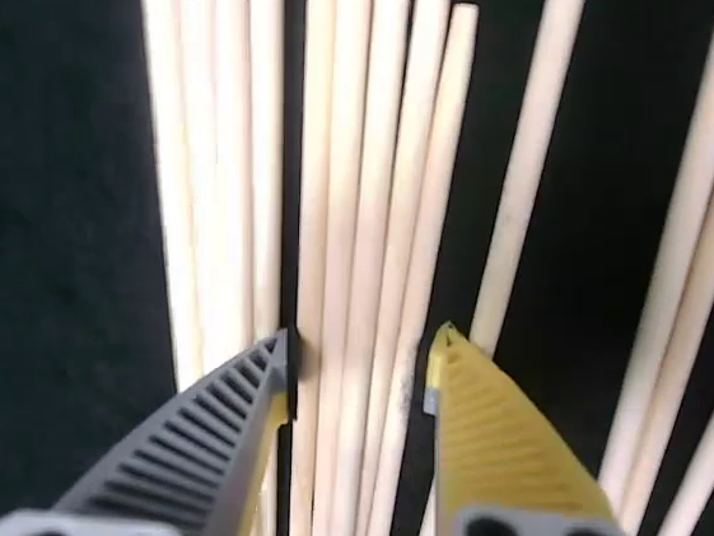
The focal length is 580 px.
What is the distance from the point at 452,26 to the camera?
99 millimetres

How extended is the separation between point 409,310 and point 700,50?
69 mm

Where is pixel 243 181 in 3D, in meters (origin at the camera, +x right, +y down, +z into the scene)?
(-0.022, -0.017, 0.113)

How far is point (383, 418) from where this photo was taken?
13.7 centimetres

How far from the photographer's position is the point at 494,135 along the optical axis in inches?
4.19

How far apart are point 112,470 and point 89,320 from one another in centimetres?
5.1

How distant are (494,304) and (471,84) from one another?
4.4 centimetres

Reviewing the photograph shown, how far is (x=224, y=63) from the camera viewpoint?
4.05 inches

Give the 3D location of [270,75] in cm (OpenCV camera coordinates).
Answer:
(-1.6, -3.5, 10.4)

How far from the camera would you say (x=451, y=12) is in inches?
3.88

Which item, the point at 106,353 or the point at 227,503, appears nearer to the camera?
the point at 227,503

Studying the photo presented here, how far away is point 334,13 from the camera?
100 millimetres

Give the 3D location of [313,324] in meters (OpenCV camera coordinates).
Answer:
(-0.010, 0.012, 0.127)

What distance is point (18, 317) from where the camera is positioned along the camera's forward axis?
12.7 cm

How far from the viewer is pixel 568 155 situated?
10.7 centimetres

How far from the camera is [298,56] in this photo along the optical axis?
0.104 m

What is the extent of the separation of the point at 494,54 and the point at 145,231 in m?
0.076

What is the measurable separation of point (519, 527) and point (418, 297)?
0.053 meters

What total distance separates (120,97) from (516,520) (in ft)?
0.317

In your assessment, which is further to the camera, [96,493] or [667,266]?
[667,266]
